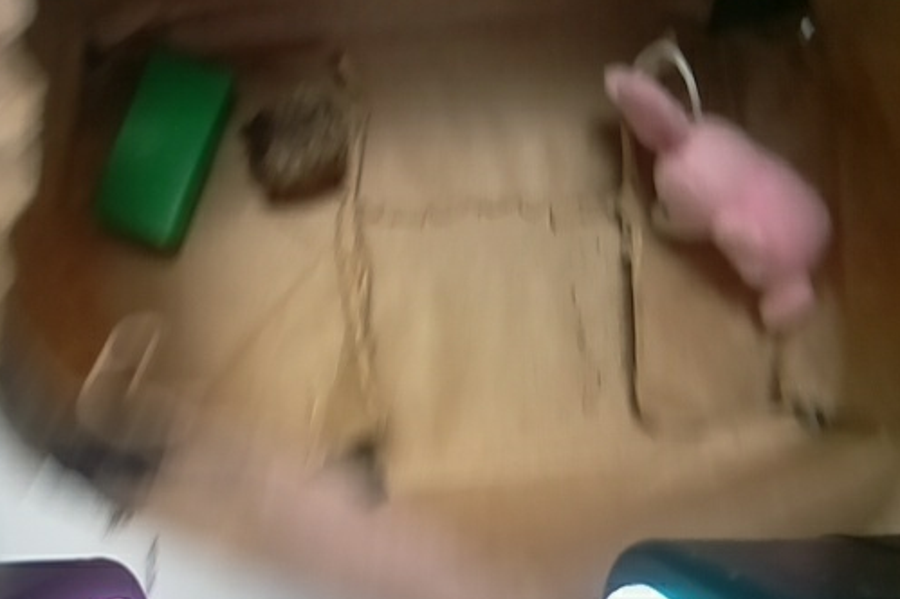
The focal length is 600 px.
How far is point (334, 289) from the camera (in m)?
0.233
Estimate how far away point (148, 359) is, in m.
0.222
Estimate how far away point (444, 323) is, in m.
0.233
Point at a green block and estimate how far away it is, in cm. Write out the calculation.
Position in the image: (165, 147)
Opposite edges: (130, 237), (199, 62)
Apparent span = √((199 − 130)² + (237 − 62)²) = 188 px
Actual span ≈ 7.6 cm
Distance from the camera = focal length × actual span / apparent span = 600 × 7.6 / 188 = 24.3 cm
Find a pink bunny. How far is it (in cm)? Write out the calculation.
Position in the image: (725, 192)
Opposite edges: (670, 230), (753, 142)
Apparent span = √((753 − 670)² + (230 − 142)²) = 121 px
Actual span ≈ 3.9 cm
Distance from the camera = focal length × actual span / apparent span = 600 × 3.9 / 121 = 19.3 cm
